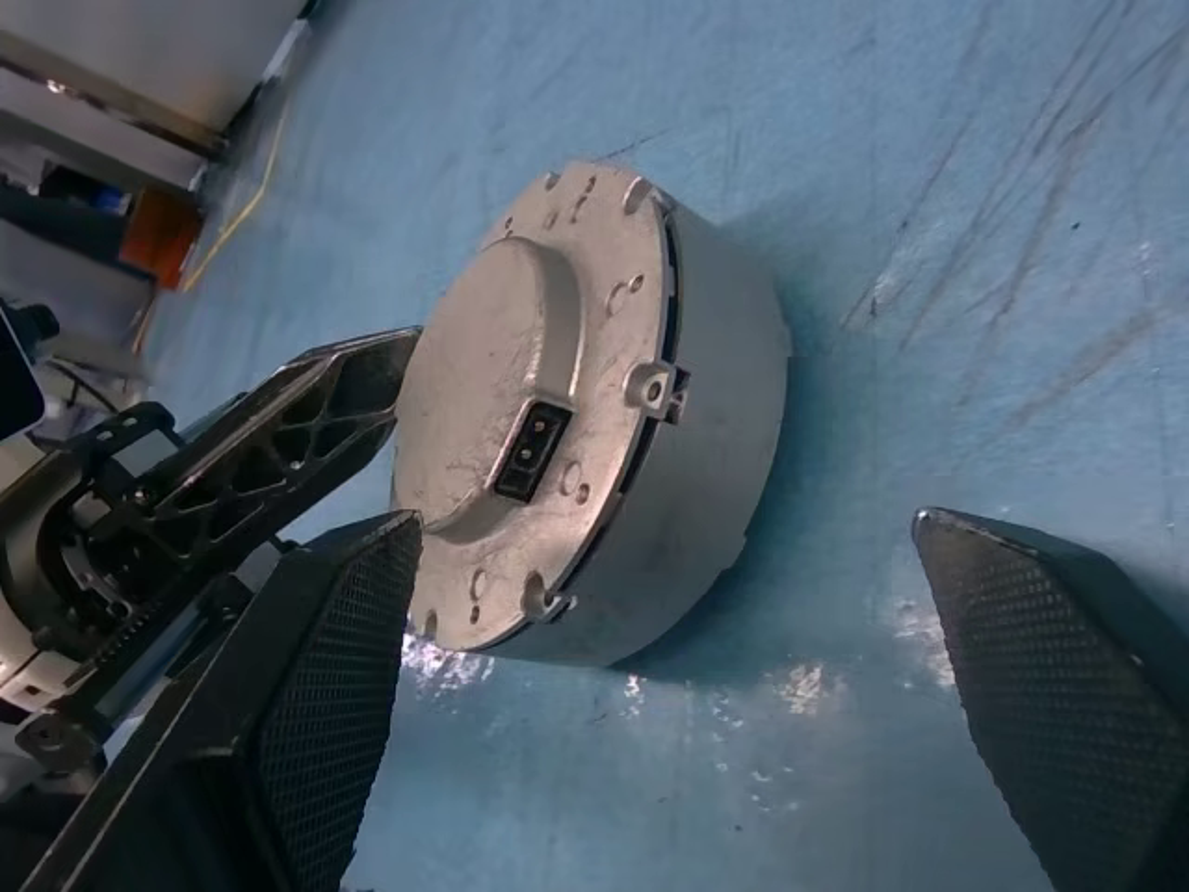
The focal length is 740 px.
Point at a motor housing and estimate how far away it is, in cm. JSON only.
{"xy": [723, 435], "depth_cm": 11.7}
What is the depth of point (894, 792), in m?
0.11
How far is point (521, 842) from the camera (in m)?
0.17
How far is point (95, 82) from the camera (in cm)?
78.3
